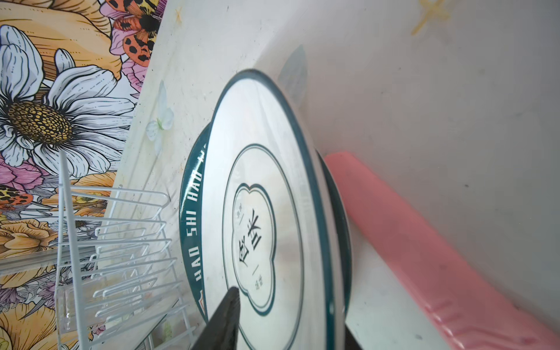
What's the depth to the dark-rimmed plate located at 263,227? ~14 cm
What is the depth value of the surface at 81,163? ~48 cm
Work out how far the surface at 432,297 is from the camera's viewpoint. ~9 cm
Camera-to-surface at 314,306 range? ~8 cm
